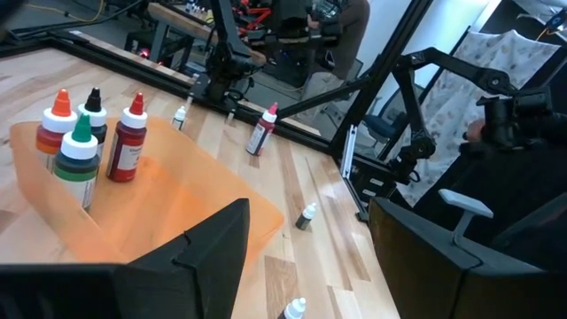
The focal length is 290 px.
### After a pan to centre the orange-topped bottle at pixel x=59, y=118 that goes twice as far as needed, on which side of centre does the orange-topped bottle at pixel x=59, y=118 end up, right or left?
right

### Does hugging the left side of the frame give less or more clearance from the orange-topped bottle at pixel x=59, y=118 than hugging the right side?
less

